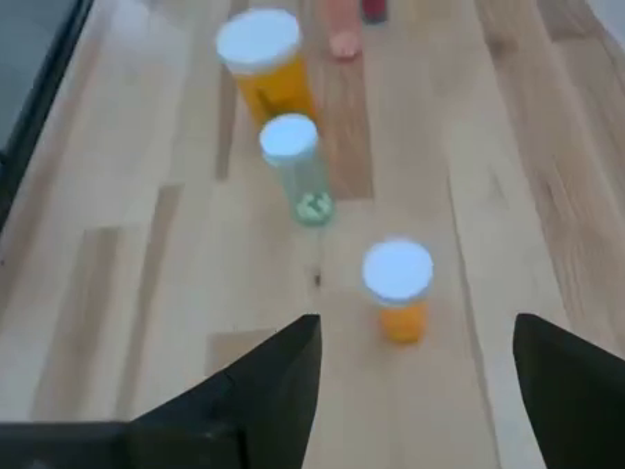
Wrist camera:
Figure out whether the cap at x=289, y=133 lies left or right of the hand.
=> left
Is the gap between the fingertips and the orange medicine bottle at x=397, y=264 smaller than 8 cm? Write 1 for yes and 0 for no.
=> 1
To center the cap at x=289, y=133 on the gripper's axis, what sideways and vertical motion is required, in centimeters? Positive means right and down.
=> -4.6, -3.4
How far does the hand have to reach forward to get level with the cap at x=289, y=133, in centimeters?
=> 11.7
